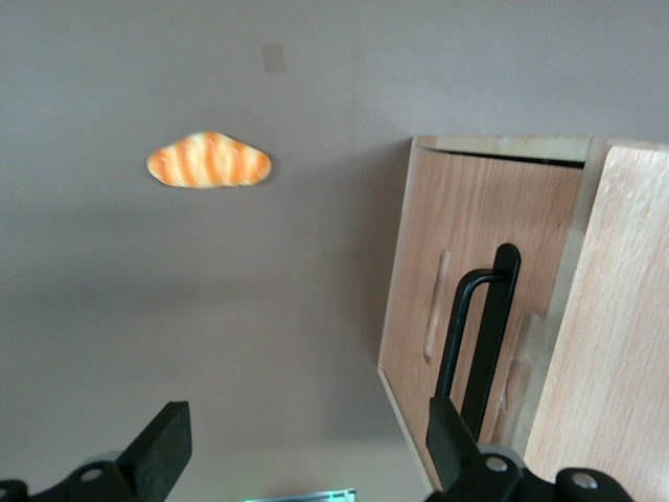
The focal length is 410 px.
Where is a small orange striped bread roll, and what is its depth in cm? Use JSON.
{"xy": [205, 159], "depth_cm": 45.5}
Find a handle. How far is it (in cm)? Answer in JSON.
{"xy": [503, 276], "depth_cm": 28.9}
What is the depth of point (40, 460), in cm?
57.4
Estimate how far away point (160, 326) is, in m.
0.540
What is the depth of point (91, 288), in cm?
51.4
